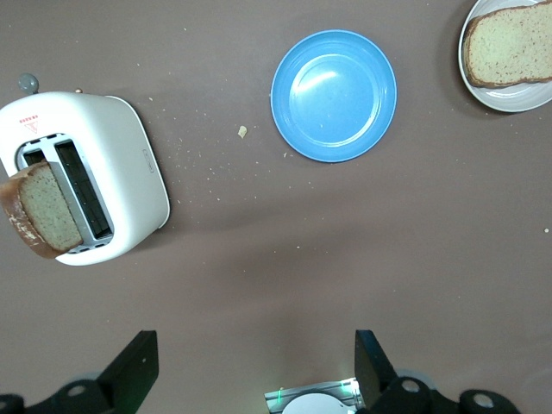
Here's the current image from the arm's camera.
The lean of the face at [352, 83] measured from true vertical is 87°.
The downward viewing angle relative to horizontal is 76°.
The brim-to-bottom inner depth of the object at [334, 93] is 13 mm.
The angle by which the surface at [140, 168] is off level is 90°.
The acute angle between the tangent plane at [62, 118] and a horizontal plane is 5°.
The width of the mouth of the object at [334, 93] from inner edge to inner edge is 186 mm.
